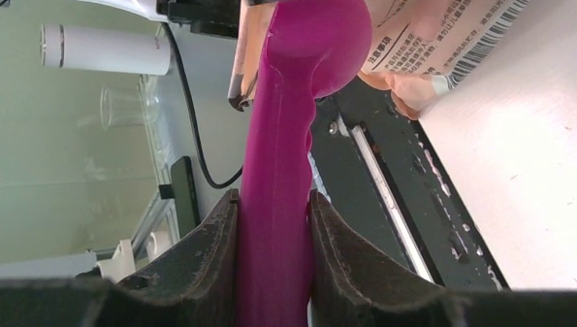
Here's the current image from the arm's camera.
The spot at column 71, row 290 appears at a camera distance of 3.3cm.
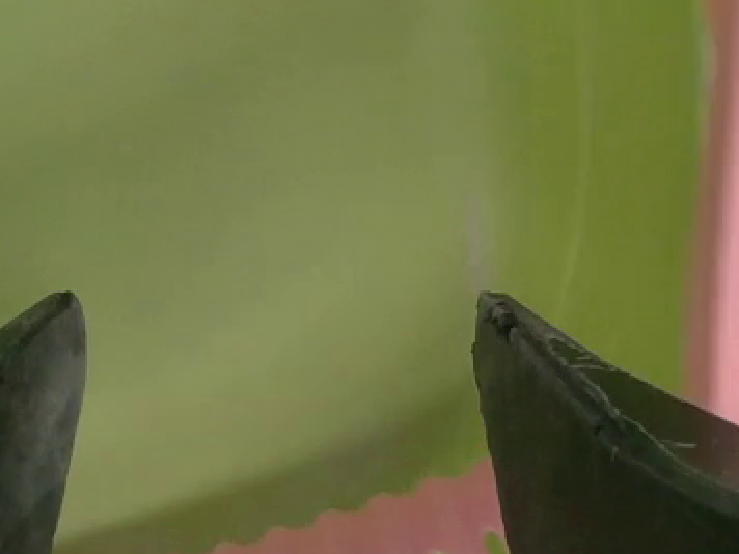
The spot at column 376, row 250 appears at a camera distance of 29.7cm.
